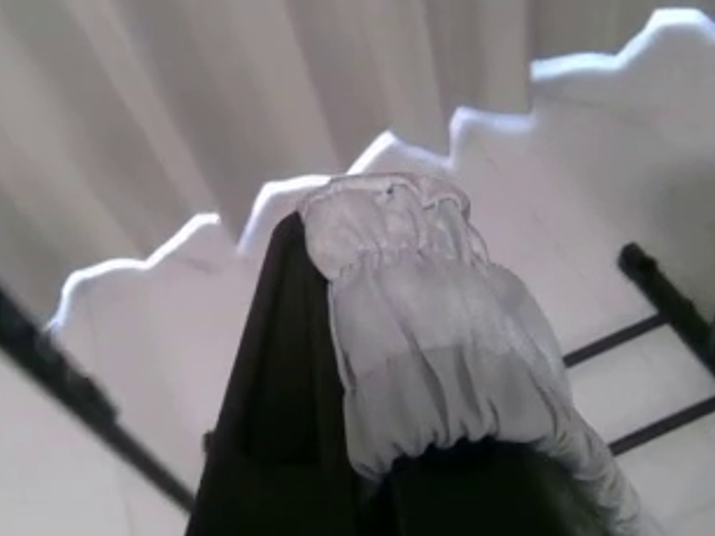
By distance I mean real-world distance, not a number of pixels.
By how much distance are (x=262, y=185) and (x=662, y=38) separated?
824 mm

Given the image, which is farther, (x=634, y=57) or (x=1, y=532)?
(x=634, y=57)

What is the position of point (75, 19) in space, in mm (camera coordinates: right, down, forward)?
(-410, -362, 1051)

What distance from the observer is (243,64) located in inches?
48.21

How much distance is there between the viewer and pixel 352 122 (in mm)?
1393

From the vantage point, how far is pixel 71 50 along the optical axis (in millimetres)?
1078

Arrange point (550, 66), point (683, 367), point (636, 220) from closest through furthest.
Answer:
point (683, 367)
point (636, 220)
point (550, 66)

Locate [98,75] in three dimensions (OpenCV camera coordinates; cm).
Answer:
(-40.3, -29.9, 113.1)

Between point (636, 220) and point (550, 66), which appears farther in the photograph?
point (550, 66)

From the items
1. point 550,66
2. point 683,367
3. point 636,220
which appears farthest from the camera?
point 550,66

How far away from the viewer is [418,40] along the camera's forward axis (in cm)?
126.7

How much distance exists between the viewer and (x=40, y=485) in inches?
47.46

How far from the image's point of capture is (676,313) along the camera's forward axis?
116.6 cm

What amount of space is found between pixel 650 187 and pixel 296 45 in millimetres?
644

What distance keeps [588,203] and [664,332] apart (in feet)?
0.881

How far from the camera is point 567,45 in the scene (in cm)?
145.7

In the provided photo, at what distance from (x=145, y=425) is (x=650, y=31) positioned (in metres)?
1.196

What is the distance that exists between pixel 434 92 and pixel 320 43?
229 millimetres

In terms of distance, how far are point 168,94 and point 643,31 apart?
922mm

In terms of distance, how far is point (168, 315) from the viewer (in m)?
1.358

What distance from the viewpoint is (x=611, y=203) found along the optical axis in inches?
52.41

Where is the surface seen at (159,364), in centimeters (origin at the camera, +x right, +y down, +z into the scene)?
(-35.0, 17.0, 130.3)

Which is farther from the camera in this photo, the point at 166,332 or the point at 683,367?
the point at 166,332
